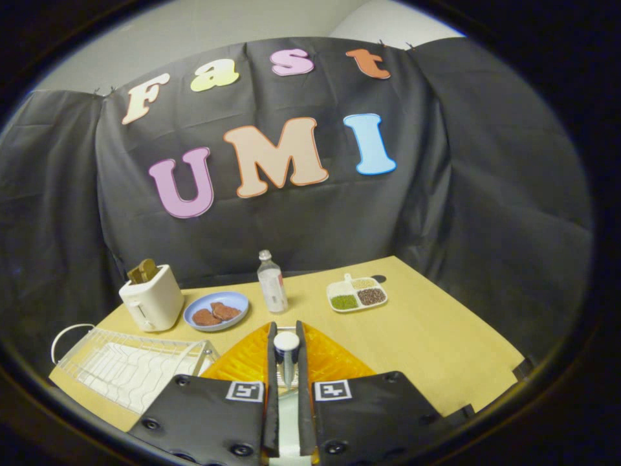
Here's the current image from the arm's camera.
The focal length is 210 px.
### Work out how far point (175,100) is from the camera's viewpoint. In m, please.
0.632 m

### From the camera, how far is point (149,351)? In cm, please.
35.0 cm

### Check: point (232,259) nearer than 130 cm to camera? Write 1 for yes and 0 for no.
1

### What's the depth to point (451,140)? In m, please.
0.757 m

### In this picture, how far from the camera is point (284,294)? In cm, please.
53.8 cm

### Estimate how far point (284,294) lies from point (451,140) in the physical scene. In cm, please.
106.3 cm

